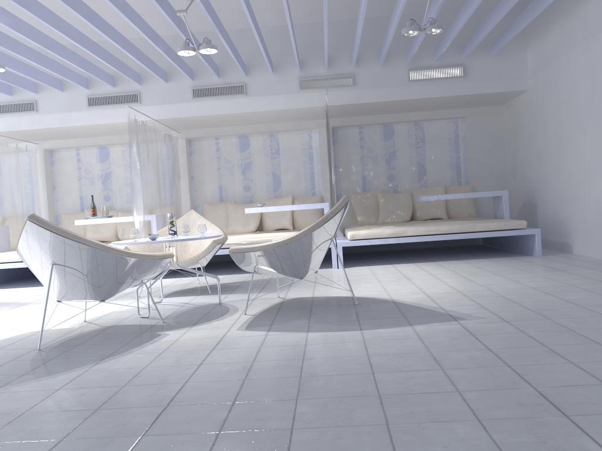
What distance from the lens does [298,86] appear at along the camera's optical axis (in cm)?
671

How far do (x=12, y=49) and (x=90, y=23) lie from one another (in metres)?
1.18

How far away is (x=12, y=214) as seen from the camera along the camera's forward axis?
23.7 ft

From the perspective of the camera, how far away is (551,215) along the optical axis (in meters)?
6.18

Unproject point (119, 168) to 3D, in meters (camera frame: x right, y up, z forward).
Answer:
(-2.83, 0.89, 8.11)

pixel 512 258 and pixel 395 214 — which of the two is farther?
pixel 395 214

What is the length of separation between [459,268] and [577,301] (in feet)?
6.41

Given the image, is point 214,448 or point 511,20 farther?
point 511,20

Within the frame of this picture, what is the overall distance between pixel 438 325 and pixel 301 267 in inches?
39.7

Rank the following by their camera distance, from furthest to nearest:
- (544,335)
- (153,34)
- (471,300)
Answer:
(153,34)
(471,300)
(544,335)

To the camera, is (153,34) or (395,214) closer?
(153,34)

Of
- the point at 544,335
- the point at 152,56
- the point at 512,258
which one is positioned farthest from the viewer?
the point at 152,56

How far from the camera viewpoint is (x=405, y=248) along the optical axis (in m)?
7.72

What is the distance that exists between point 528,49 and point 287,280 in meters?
4.32

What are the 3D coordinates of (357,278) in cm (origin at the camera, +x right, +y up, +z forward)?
(53, -50, 488)

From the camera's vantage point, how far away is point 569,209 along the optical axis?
5.72 metres

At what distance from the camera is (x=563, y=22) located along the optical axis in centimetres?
556

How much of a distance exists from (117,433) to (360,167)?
660 centimetres

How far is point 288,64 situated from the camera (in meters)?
6.73

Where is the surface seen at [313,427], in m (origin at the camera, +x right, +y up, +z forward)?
(0.04, -0.63, 1.61)

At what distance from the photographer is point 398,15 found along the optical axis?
4.94 meters

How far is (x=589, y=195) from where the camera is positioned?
526cm

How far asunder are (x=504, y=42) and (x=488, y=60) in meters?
0.50
